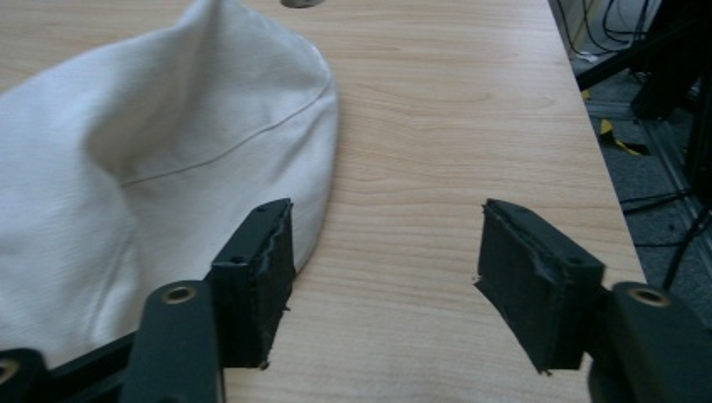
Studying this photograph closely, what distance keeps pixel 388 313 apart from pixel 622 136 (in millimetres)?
1391

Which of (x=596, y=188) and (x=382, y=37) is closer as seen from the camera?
(x=596, y=188)

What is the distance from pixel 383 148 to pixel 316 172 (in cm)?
4.8

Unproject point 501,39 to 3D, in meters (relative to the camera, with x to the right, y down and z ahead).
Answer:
(0.126, -0.139, 0.313)

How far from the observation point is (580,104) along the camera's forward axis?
249 millimetres

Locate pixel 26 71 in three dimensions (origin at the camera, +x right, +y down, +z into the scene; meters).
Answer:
(-0.285, -0.112, 0.315)

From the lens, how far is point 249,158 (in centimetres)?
21.9

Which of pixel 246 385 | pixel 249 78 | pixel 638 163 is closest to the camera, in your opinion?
pixel 246 385

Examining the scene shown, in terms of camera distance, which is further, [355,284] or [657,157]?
[657,157]

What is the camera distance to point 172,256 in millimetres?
188

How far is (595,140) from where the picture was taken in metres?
0.23

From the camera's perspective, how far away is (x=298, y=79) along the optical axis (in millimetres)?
246

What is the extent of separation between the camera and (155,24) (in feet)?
1.20

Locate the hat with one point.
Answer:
[125,177]

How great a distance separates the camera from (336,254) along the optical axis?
0.597 ft

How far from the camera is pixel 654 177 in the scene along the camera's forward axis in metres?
1.09

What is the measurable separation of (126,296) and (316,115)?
14.6 cm

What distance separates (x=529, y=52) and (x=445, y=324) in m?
0.24
